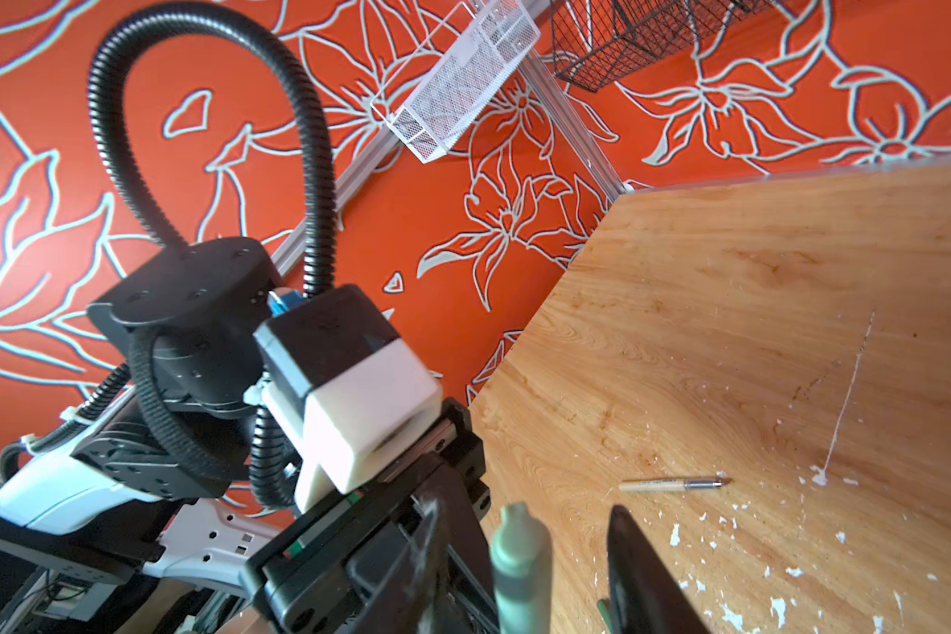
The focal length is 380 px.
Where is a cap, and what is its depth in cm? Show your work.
Pixel: (520, 562)
Endpoints: (493, 581), (552, 581)
Size in the image = 552 - 493 = 59 px
Physical size ≈ 1.2 cm
Distance from the camera = focal length × physical size / size in the image = 380 × 1.2 / 59 = 7.7 cm
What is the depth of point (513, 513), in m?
0.087
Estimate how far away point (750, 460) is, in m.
0.379
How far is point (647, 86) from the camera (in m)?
0.648
